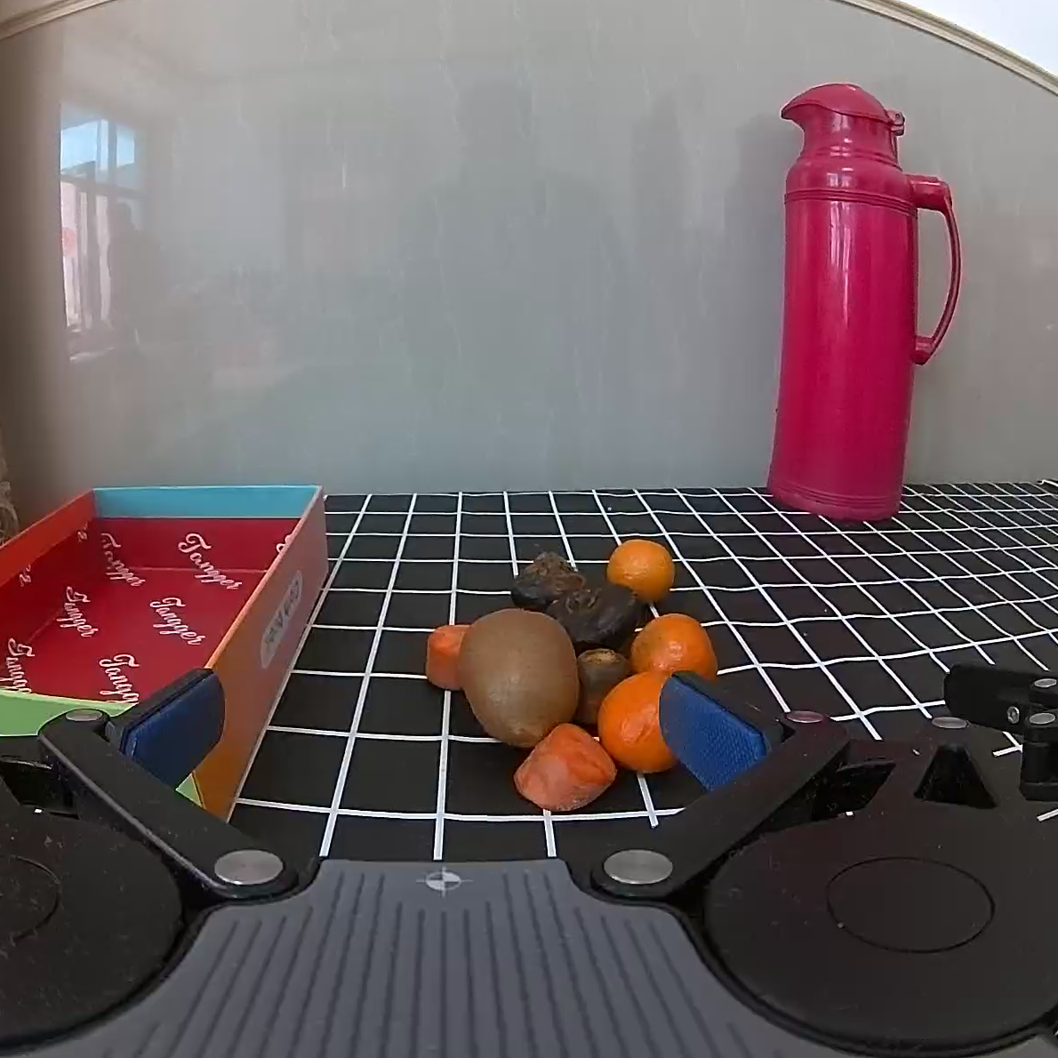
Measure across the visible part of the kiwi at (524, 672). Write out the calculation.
Real size ≈ 4.8 cm
Opposite edges: (468, 701), (572, 649)
Size in the image = √((572 - 468)² + (701 - 649)²) = 116 px
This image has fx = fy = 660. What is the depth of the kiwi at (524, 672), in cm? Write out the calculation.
Depth = focal length · real size / size in the image = 660 · 4.8 / 116 = 27.3 cm
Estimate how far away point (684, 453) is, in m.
0.614
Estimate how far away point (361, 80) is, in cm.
51.3
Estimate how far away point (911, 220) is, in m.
0.430
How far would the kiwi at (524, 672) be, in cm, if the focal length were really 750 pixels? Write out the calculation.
Depth = focal length · real size / size in the image = 750 · 4.8 / 116 = 31.0 cm
